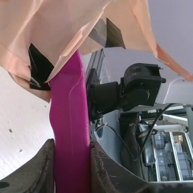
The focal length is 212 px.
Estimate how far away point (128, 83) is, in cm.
40.5
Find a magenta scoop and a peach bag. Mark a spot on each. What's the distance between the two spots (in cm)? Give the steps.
Magenta scoop: pixel (70, 147), depth: about 12.2 cm
Peach bag: pixel (38, 29), depth: about 11.8 cm
Offset in the image plane: about 6.9 cm
Depth offset = 12.2 - 11.8 = 0.4 cm
Total distance = sqrt(offset in the image plane^2 + depth offset^2) = sqrt(6.9^2 + 0.4^2) = 6.9 cm
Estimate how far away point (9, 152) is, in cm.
20.4
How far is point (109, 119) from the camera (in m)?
0.659
